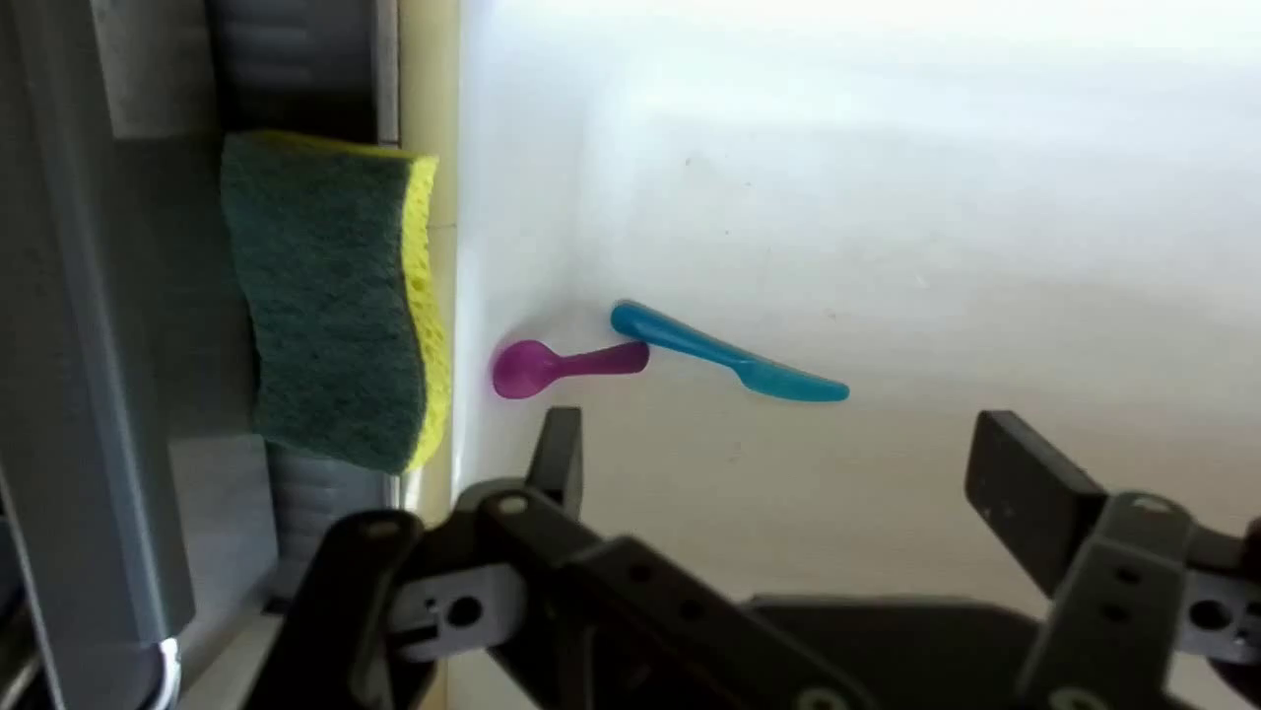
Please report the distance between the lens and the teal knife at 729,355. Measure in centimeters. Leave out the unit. 49.9
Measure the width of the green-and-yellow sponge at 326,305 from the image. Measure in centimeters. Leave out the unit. 6.7
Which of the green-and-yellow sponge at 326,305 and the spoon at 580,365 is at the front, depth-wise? green-and-yellow sponge
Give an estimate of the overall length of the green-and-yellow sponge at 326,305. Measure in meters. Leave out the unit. 0.114
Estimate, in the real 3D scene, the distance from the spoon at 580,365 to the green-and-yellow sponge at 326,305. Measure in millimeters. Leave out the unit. 206
